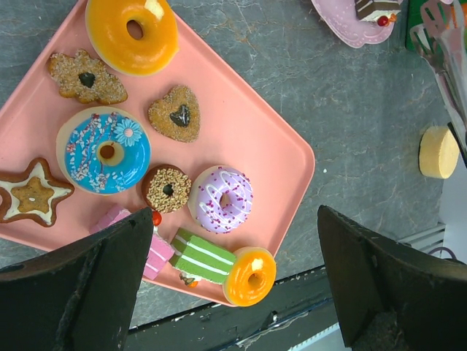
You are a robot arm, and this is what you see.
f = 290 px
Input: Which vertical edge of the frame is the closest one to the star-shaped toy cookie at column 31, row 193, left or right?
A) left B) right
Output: A
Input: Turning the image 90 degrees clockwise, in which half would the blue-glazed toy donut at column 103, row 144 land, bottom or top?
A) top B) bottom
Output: A
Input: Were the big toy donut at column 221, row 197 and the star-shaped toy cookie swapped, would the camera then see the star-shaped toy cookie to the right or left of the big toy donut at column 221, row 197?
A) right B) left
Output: A
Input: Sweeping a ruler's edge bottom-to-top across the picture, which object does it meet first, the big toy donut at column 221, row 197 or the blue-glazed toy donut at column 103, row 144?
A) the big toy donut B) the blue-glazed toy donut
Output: A
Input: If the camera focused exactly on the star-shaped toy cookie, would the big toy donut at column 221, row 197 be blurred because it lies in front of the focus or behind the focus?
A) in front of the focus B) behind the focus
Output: B
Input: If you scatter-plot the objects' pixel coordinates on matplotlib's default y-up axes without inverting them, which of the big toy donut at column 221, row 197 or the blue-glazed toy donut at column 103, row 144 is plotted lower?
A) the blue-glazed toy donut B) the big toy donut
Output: A
